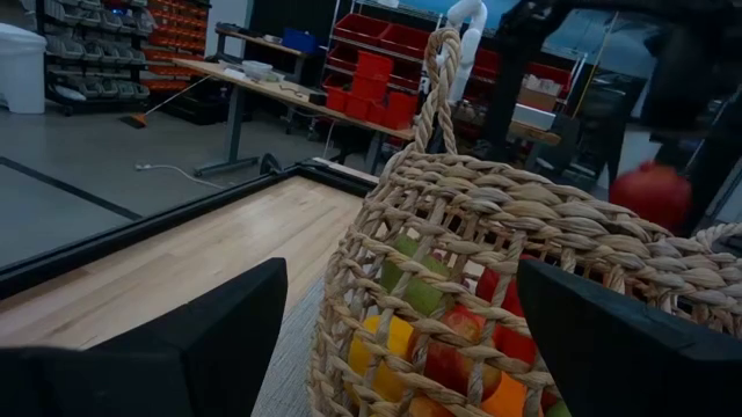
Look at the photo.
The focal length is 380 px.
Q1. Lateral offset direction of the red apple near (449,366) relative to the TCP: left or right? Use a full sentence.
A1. From the hand's current position, the red apple near (449,366) is to the right.

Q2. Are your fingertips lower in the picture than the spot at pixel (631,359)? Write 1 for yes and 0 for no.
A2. 0.

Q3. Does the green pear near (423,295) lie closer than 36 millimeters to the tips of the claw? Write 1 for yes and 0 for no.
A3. 0

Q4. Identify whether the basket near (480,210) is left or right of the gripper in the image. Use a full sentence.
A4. To center on the basket near (480,210), the arm must translate right.

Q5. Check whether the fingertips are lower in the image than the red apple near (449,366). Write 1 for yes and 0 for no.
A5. 0.

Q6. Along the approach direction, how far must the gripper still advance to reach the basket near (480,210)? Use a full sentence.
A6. Counting only the direction the gripper points, the basket near (480,210) is ahead of the jaw tips by 7.9 centimeters.

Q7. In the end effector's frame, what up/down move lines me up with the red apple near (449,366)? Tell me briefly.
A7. Shift 7.0 centimeters down.

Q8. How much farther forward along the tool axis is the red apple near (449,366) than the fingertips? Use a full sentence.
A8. The along-axis distance from the fingertips to the red apple near (449,366) works out to 4.0 centimeters.

